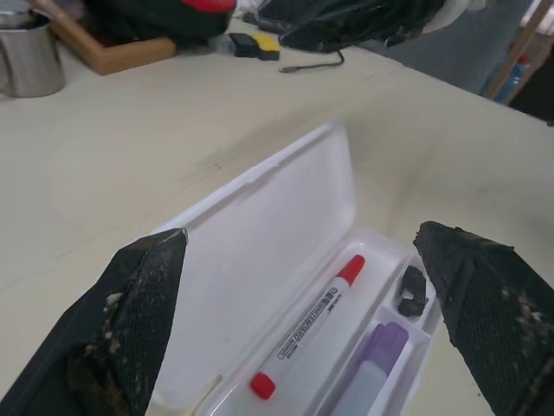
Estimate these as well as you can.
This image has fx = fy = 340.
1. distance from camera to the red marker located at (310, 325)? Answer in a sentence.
The red marker located at (310, 325) appears at a camera distance of 23.0 centimeters.
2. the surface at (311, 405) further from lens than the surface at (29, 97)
No.
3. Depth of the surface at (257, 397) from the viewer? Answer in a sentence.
The camera's distance to the surface at (257, 397) comes out to 19.2 centimeters.
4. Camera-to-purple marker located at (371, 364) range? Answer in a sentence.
Measured from the camera, the purple marker located at (371, 364) is 20.3 centimeters away.
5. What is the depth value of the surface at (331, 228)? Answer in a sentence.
The surface at (331, 228) has a depth from the camera of 29.9 centimeters.
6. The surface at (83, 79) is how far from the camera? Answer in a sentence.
The surface at (83, 79) is at a depth of 41.7 centimeters.
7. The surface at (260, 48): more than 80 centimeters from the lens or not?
No.
